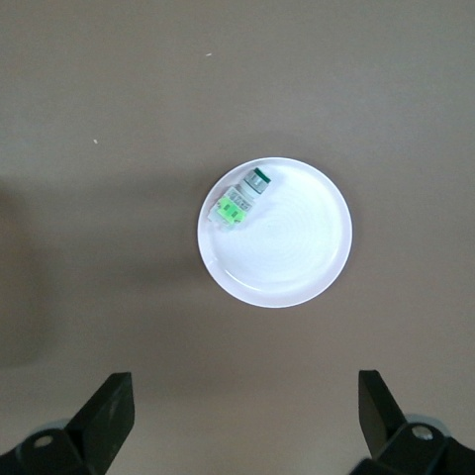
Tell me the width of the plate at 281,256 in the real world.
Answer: About 18.5 cm.
